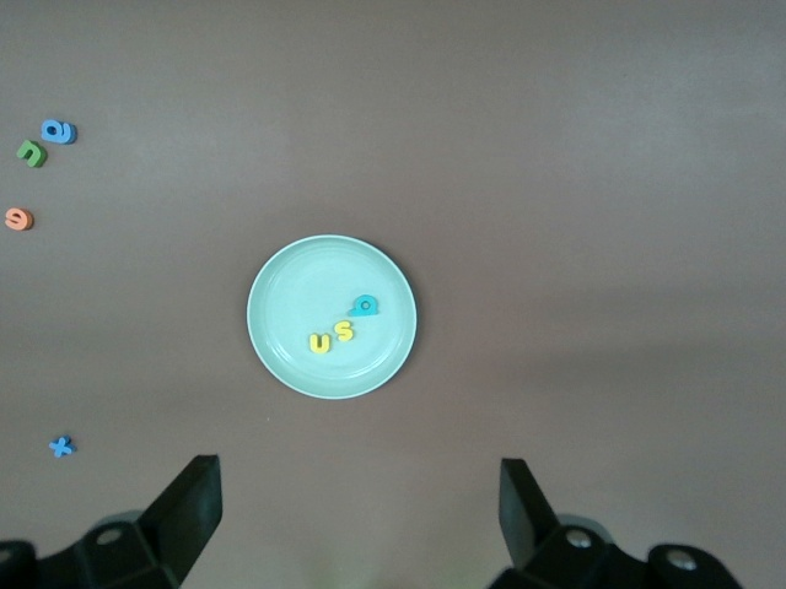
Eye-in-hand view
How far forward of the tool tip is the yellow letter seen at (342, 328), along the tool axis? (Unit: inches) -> 16.2 in
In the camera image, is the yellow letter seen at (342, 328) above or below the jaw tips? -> Above
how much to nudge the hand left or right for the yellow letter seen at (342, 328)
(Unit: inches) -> Left 2.0 in
